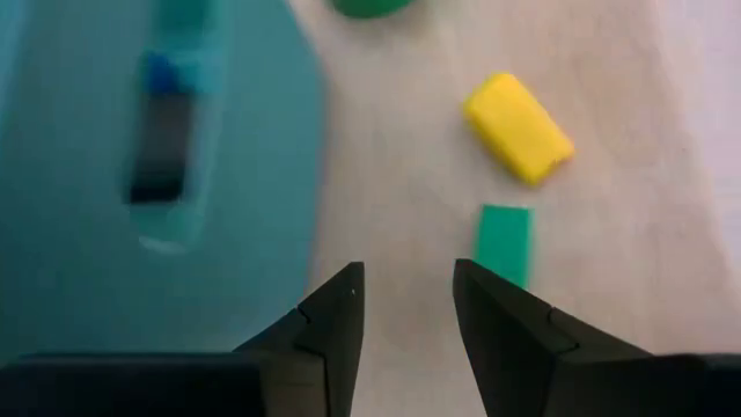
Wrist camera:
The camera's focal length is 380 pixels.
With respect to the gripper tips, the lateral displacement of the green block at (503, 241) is 0.035 m right.
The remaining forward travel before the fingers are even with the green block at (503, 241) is 0.021 m.
